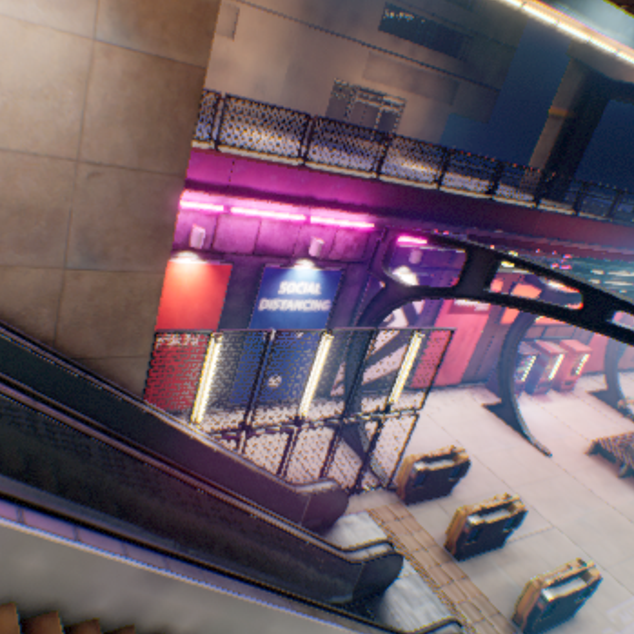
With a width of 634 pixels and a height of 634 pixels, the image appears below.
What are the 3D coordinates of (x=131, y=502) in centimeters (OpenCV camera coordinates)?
(-239, 237, 736)

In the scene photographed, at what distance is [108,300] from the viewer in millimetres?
8543

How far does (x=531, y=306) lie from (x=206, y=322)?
7706mm

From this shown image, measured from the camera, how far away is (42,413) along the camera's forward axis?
19.9ft

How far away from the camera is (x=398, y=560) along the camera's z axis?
12.1 meters

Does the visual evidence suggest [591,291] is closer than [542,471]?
Yes

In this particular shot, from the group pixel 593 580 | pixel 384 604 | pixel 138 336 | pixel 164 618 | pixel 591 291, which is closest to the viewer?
pixel 164 618

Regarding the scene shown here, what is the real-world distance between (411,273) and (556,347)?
9.25 metres

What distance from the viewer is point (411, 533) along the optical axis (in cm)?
1433

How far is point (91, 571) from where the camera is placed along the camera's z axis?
4.82m

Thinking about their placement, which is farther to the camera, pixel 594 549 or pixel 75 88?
pixel 594 549

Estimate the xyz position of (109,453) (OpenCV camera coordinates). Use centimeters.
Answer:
(-248, 162, 680)

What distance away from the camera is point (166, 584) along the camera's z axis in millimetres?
5415

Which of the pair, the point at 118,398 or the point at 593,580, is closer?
the point at 118,398

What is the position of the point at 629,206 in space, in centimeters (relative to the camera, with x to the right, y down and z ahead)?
(3027, -1083, 5820)

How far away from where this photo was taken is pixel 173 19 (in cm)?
723

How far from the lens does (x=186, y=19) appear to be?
288 inches

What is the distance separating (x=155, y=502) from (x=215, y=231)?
25.2 ft

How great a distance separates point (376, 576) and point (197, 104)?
9544 millimetres

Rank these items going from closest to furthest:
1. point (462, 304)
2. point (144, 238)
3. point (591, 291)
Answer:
point (144, 238)
point (591, 291)
point (462, 304)

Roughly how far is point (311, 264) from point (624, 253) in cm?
1520

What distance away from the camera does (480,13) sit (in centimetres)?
4103

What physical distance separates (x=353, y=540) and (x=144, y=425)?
21.2 feet
